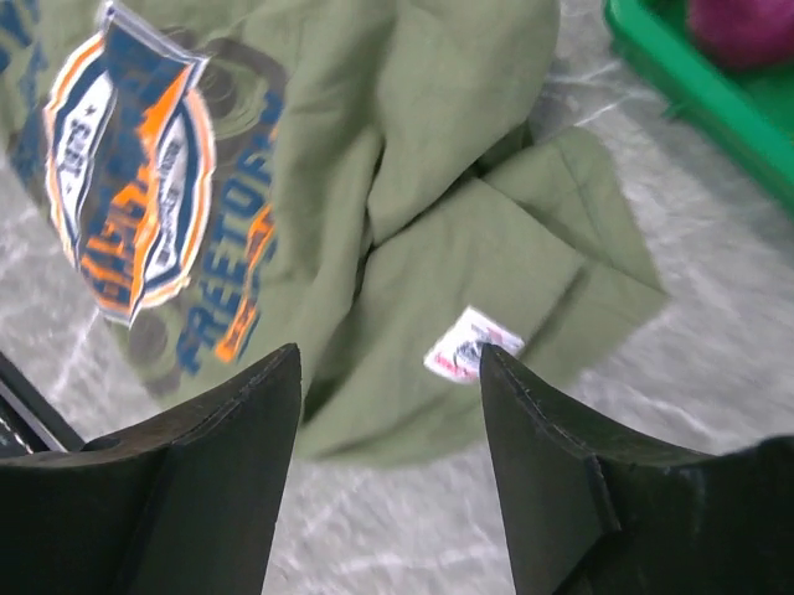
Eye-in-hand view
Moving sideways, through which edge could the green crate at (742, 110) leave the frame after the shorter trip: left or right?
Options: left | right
right
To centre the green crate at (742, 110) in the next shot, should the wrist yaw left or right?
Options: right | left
right
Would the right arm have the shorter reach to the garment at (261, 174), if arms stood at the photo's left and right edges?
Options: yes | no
no
